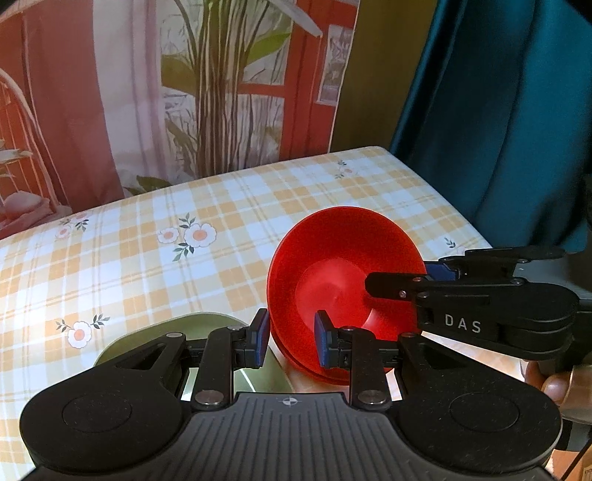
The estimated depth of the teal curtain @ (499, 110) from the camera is 0.281 m.
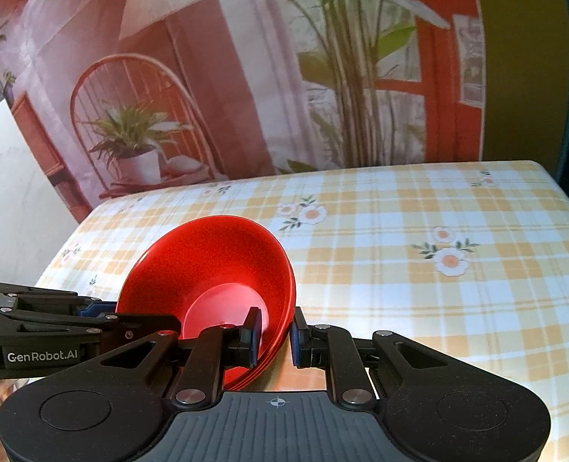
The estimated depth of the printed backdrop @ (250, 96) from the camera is 0.452 m.
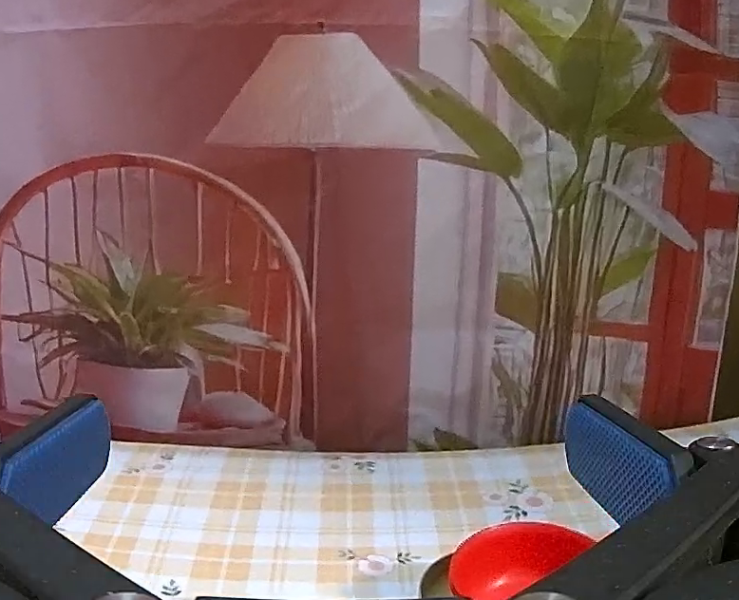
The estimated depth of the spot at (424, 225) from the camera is 0.767 m.
